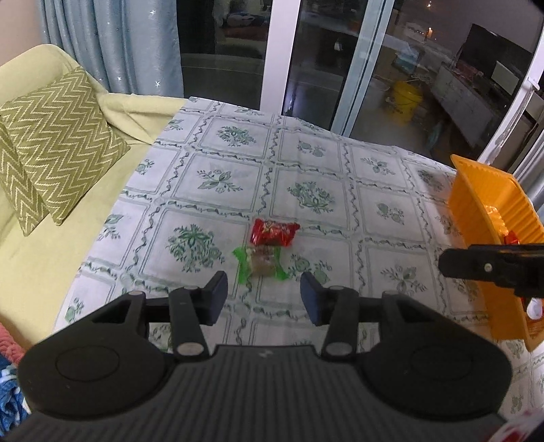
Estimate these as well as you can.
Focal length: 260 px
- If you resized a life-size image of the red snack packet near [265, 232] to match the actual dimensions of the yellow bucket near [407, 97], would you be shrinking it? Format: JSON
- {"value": "no"}
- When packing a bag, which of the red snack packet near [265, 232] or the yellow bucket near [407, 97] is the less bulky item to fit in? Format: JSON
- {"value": "the red snack packet"}
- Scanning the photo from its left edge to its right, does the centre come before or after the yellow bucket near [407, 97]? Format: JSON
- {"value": "before"}
